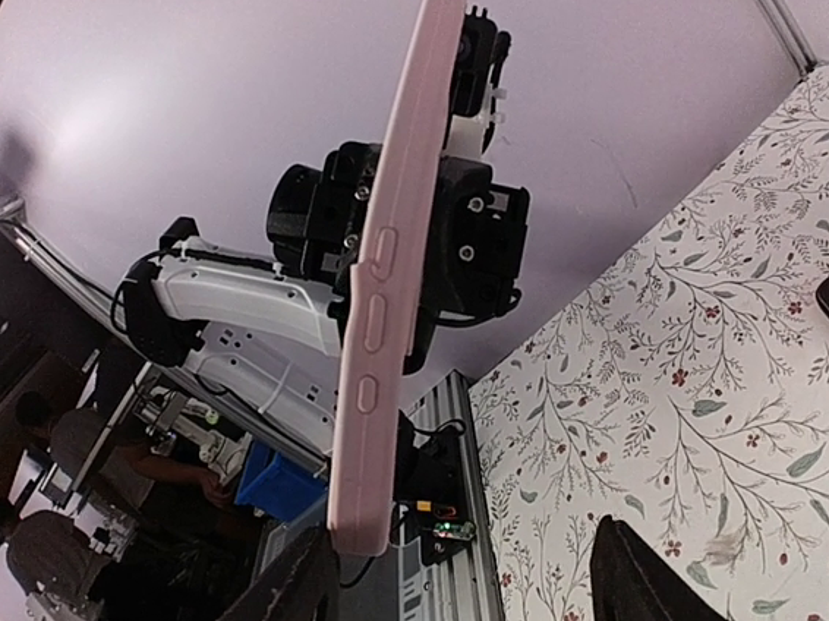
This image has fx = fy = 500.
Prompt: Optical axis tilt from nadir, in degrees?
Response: About 71°

